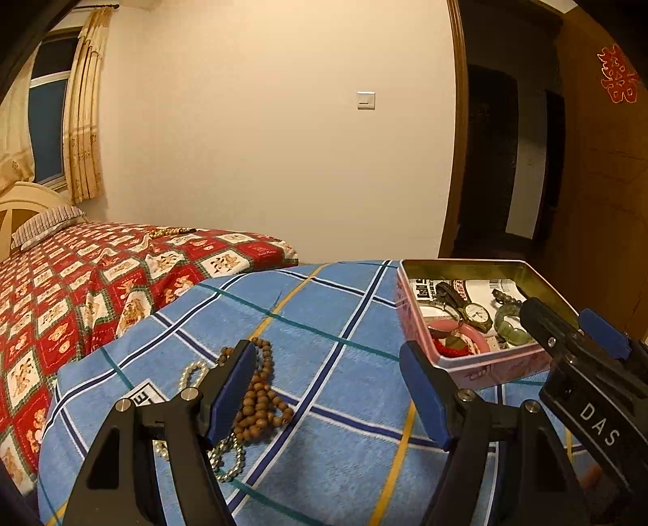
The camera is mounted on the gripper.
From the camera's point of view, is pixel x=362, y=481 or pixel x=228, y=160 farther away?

Pixel x=228, y=160.

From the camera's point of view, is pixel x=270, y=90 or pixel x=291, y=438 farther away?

Pixel x=270, y=90.

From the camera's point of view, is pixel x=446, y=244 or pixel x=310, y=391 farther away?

Pixel x=446, y=244.

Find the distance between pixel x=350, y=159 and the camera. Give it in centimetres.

About 115.4 cm.

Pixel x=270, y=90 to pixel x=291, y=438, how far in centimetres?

About 150.3 cm.

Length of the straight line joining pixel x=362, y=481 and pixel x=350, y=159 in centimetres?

About 127.4 cm.

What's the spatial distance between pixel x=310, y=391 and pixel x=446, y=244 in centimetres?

About 124.7 cm.

